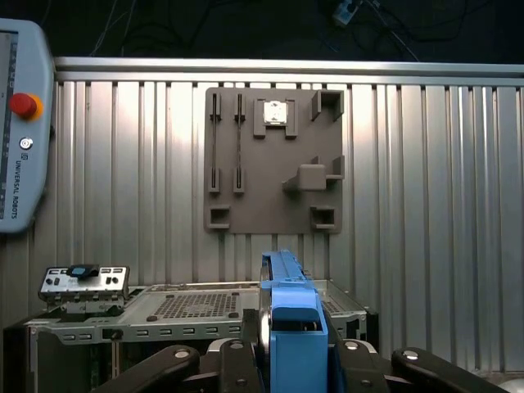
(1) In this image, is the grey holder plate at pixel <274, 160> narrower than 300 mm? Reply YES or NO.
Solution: YES
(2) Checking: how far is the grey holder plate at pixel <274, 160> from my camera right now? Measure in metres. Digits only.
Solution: 0.485
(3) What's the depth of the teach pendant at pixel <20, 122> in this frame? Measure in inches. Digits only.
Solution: 17.4
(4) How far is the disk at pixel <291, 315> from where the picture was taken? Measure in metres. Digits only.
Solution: 0.112
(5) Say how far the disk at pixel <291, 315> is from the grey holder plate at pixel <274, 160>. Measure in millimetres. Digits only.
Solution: 386
